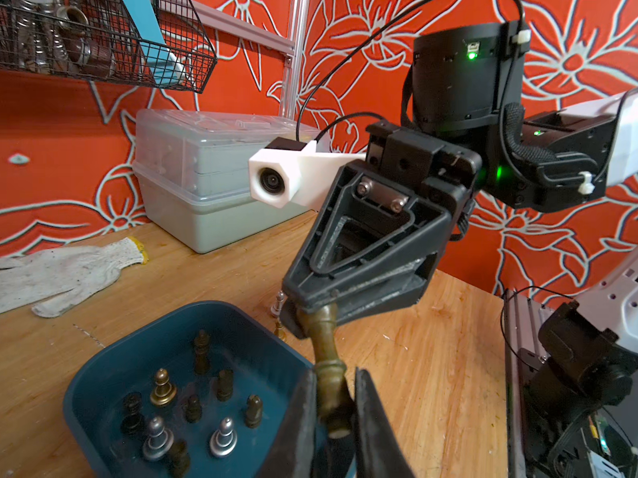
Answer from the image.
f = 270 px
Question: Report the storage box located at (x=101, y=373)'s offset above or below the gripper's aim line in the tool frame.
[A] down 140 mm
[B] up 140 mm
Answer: [A]

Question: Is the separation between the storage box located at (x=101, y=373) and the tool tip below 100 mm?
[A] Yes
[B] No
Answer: [B]

